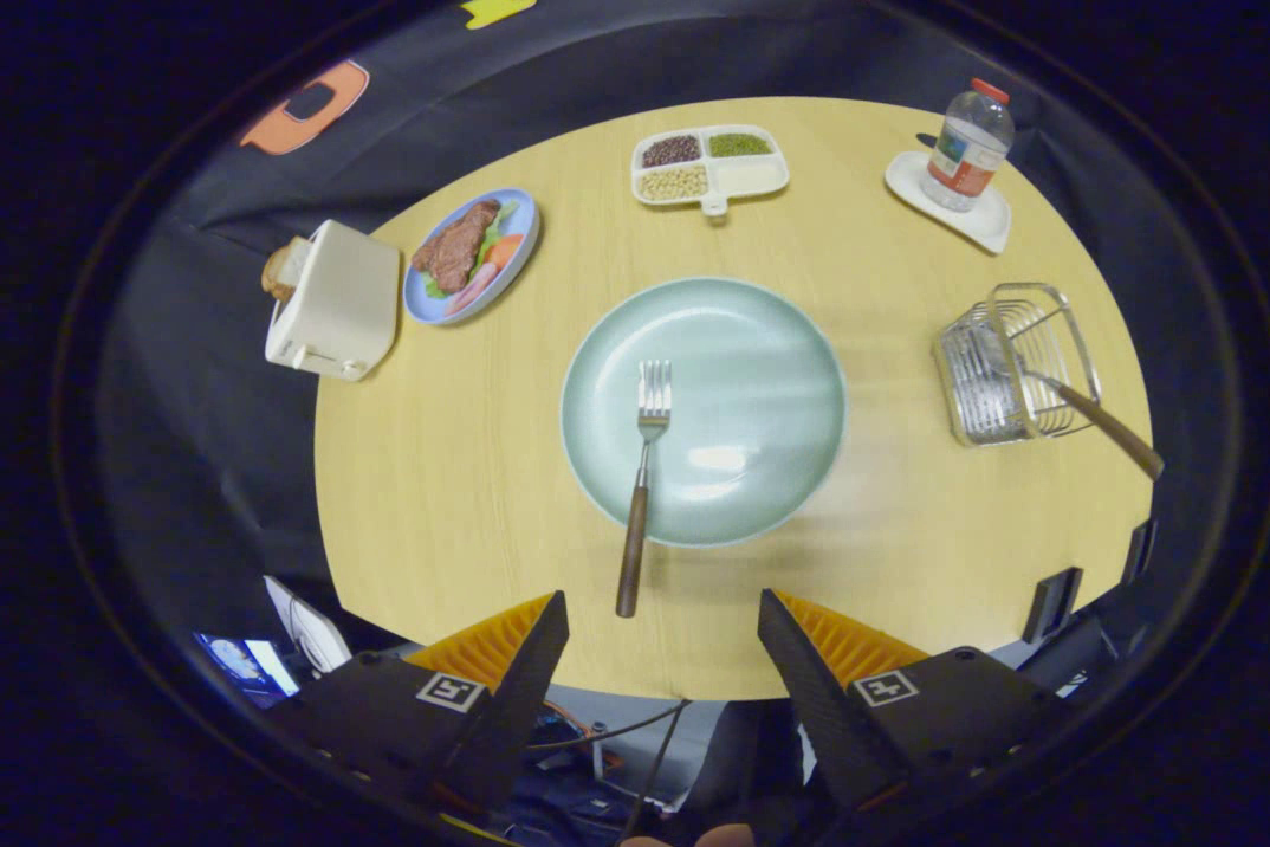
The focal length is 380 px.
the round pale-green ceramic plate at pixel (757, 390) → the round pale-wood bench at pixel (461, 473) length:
0.283 metres
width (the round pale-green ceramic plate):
0.206 metres
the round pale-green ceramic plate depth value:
0.265 metres
